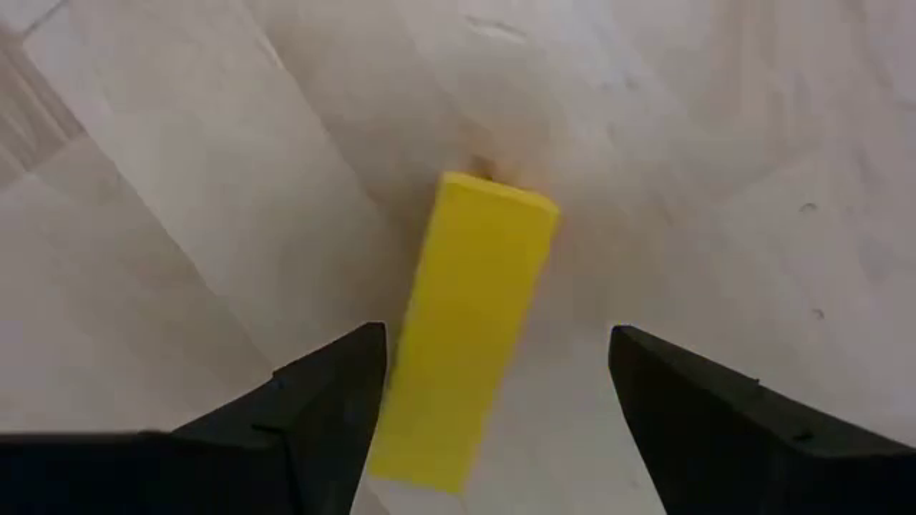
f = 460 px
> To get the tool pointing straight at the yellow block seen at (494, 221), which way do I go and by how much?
4 mm to the left, 30 mm up.
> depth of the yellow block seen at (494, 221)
Around 93 mm.
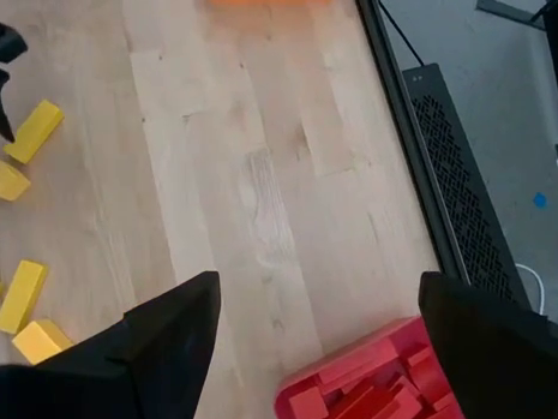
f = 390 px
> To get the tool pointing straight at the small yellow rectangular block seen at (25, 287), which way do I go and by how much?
292 mm to the left, 160 mm down.
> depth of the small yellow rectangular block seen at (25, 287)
Around 413 mm.
